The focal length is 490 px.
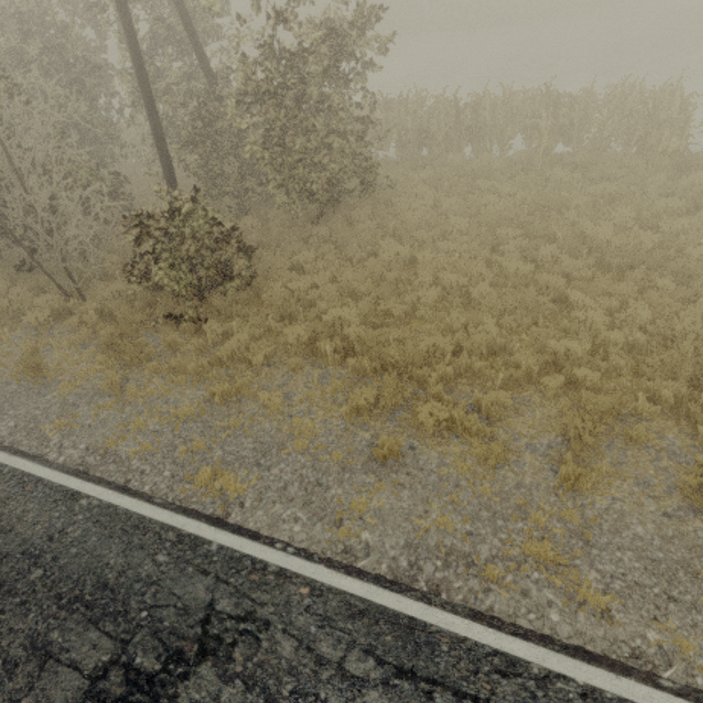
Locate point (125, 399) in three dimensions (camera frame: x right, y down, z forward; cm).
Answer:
(-407, 85, 851)

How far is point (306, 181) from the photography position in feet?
39.1

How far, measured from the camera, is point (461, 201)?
12.3m

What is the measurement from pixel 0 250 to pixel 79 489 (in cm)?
993

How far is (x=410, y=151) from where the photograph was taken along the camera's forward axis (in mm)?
16046

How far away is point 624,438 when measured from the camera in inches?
271

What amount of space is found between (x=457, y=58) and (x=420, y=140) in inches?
715

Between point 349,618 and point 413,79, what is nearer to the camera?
point 349,618

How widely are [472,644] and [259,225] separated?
11.0 metres

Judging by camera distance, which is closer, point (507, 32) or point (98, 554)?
point (98, 554)

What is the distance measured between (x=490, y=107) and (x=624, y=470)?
12813mm

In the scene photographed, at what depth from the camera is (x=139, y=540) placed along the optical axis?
613 centimetres

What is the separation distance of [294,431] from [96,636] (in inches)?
137

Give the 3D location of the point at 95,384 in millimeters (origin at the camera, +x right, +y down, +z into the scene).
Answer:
(-4876, 613, 8926)

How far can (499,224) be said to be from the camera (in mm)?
11331

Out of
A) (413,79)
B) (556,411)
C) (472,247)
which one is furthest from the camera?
(413,79)

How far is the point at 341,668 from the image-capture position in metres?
4.87

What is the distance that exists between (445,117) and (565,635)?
14.1 m

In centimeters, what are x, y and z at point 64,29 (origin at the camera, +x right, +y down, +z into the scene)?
(-817, -916, 1282)

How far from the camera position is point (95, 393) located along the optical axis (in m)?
8.72

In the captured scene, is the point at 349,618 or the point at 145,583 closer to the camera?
the point at 349,618

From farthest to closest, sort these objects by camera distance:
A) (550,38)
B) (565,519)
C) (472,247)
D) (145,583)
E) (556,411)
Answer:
(550,38)
(472,247)
(556,411)
(565,519)
(145,583)

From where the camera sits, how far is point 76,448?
7.70 meters
